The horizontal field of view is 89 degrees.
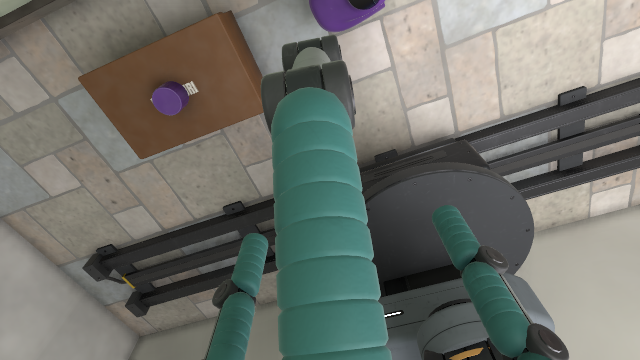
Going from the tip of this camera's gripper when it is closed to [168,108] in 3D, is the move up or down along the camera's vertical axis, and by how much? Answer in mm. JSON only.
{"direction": "up", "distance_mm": 143}

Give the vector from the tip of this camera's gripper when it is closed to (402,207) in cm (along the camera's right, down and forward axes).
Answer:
(15.6, 5.2, 48.3)

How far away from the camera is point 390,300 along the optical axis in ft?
1.627

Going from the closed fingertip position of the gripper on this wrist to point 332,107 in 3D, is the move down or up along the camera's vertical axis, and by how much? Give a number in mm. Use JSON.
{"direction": "up", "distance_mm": 17}

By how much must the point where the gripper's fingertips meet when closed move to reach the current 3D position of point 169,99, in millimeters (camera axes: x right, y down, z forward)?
(-301, -159, 452)

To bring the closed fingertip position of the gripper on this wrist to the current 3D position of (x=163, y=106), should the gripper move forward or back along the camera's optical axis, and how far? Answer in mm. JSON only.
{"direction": "forward", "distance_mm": 459}

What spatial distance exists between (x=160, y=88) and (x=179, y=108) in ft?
0.156

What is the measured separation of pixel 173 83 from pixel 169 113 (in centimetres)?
5.9

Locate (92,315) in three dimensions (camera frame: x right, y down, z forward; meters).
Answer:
(-0.806, 0.480, 1.152)

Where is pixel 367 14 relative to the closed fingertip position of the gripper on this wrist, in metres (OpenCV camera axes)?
(0.063, -0.262, 0.332)

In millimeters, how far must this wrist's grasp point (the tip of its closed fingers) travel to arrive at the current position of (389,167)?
625

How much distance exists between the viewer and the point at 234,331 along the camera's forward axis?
5.65 inches

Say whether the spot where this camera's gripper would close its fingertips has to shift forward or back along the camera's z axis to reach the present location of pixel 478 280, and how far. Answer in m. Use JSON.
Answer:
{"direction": "back", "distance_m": 0.034}

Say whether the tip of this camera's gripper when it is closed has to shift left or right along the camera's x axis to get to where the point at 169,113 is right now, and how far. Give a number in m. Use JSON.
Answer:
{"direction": "left", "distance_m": 0.308}

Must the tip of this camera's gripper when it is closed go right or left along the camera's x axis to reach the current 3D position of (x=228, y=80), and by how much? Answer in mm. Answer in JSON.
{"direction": "left", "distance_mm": 193}

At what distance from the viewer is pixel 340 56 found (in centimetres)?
10.2

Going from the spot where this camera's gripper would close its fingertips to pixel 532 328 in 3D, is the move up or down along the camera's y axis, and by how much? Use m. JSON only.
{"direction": "down", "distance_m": 0.052}

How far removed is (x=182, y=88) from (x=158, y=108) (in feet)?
0.199

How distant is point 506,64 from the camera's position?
752 mm

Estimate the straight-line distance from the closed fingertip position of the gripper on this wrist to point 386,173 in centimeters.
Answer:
60.7
